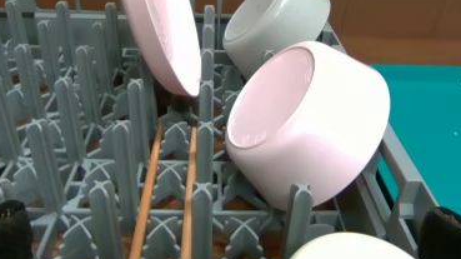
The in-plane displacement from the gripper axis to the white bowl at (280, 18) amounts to 4.7 cm to the right and 3.8 cm down.
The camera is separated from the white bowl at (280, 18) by 36.4 cm.
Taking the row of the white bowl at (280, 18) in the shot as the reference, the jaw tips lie below it.
